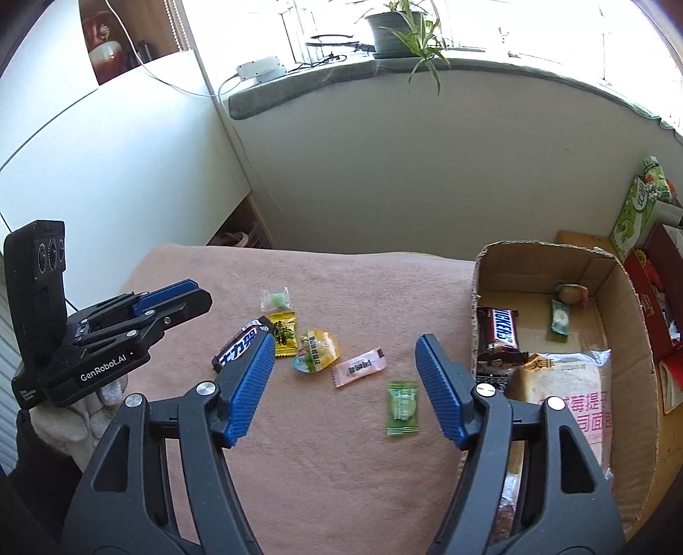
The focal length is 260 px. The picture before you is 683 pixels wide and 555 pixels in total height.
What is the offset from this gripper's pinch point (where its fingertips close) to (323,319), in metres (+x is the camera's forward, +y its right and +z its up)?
(0.138, -0.021, -0.015)

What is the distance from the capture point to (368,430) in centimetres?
18.4

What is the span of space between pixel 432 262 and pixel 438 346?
0.198 m

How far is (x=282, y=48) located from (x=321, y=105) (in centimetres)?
78.1

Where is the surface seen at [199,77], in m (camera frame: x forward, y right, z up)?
(0.503, -0.397, 0.533)

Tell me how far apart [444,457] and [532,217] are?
684mm

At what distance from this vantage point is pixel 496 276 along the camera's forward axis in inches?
8.86

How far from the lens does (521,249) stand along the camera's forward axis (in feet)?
0.645

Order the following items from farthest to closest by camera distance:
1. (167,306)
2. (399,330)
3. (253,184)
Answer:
(253,184), (399,330), (167,306)

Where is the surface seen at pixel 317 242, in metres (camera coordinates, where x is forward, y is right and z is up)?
(0.896, -0.088, 0.092)

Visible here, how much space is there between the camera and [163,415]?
6.1 centimetres

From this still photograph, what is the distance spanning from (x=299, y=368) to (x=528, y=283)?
237mm

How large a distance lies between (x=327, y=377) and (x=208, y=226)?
2.020 ft

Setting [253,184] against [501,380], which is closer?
[501,380]

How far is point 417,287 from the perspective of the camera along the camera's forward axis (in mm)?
266

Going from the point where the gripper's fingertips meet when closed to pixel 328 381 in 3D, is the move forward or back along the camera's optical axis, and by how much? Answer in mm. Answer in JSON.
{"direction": "forward", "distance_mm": 93}

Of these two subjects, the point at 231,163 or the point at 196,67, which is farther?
the point at 231,163

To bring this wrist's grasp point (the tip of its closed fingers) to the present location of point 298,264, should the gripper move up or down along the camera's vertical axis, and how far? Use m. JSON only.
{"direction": "up", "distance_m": 0.043}

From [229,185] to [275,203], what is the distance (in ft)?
0.531

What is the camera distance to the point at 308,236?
2.895 feet

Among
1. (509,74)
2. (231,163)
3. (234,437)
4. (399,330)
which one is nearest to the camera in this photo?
(234,437)

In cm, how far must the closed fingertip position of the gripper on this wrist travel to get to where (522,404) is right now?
8.8

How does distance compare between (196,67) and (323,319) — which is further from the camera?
(196,67)

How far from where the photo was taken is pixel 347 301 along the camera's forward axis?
27.7 cm

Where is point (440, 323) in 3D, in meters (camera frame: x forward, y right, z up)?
(0.233, 0.092, -0.051)

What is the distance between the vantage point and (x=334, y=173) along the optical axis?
674 mm

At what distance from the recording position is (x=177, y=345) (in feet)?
0.928
